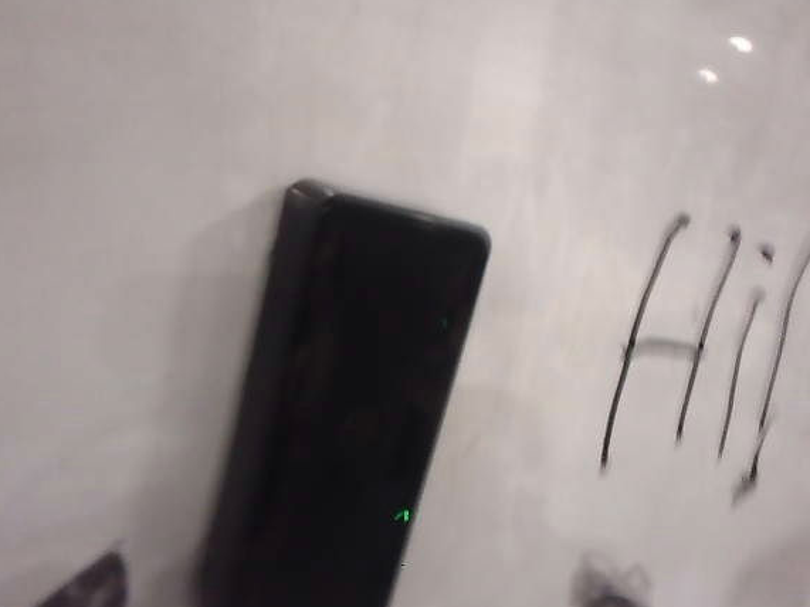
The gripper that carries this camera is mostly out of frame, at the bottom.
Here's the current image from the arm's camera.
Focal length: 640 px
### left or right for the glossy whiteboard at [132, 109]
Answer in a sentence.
The lateral correction needed for the glossy whiteboard at [132, 109] is to the left.

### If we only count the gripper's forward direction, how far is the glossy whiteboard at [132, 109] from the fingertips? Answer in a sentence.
The approach depth from the fingertips to the glossy whiteboard at [132, 109] is about 75 mm.

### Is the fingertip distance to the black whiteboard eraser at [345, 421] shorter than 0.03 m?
no

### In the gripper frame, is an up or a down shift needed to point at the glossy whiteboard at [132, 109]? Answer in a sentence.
For pointing at the glossy whiteboard at [132, 109], the required vertical shift in the end effector's frame is up.

